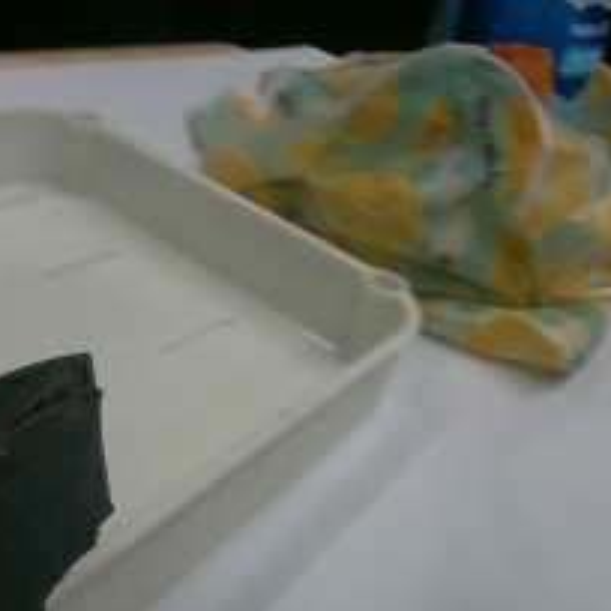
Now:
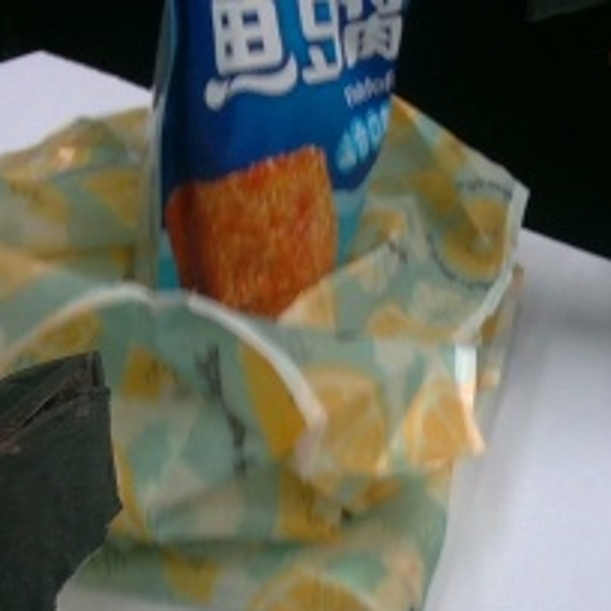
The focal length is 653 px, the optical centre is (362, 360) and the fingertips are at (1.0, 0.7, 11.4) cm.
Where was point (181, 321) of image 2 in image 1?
[472, 69]
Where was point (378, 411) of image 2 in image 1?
[581, 179]
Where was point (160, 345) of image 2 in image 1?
[453, 88]
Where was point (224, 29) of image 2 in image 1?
out of view
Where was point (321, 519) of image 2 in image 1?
[520, 283]
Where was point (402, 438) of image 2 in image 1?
[594, 208]
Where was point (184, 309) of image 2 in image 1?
[477, 59]
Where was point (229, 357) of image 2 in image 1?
[499, 99]
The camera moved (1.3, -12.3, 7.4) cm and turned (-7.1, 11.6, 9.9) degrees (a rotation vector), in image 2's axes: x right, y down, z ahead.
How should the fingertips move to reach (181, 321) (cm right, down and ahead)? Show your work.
Same point in image 1: (472, 69)
Lens distortion: small
With the camera's turn undone = (472, 69) rotated by (7.1, -11.6, -9.9) degrees = (280, -36)
Shift in y = -36 - 321 = -357 px
Pixels from centre = -36 - 360 = -396 px
Depth = (focal length * move down - pixels from centre * move ahead) / shift = (653 * (-12.3) - (-396) * 7.4) / (-357) = (-8031.9 - (-2930.4)) / (-357) = -5101.5 / (-357) = 14.3 cm
Right of the camera = (x - centre x) * depth / focal length = (181 - 362) * 14.3 / 653 = -4.0 cm
Down from the camera = (y - centre y) * depth / focal length = (321 - 360) * 14.3 / 653 = -0.9 cm
Offset = (right, down, depth) - fingertips = (-4.0, -0.9, 14.3) - (1.0, 0.7, 11.4) = (-5.0, -1.6, 2.9) cm
If I closed now, would that point be between the fingertips? no
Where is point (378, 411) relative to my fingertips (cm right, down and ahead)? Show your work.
Same point in image 1: (581, 179)
Lens distortion: small
With the camera's turn undone = (581, 179) rotated by (7.1, -11.6, -9.9) degrees = (408, 74)
Shift in y = 74 - 411 = -337 px
Pixels from centre = 74 - 360 = -286 px
Depth = (focal length * move down - pixels from centre * move ahead) / shift = (653 * (-12.3) - (-286) * 7.4) / (-337) = (-8031.9 - (-2116.4)) / (-337) = -5915.5 / (-337) = 17.6 cm
Right of the camera = (x - centre x) * depth / focal length = (378 - 362) * 17.6 / 653 = 0.4 cm
Down from the camera = (y - centre y) * depth / focal length = (411 - 360) * 17.6 / 653 = 1.4 cm
Offset = (right, down, depth) - fingertips = (0.4, 1.4, 17.6) - (1.0, 0.7, 11.4) = (-0.6, 0.7, 6.2) cm
If I closed now, would that point be between the fingertips? no
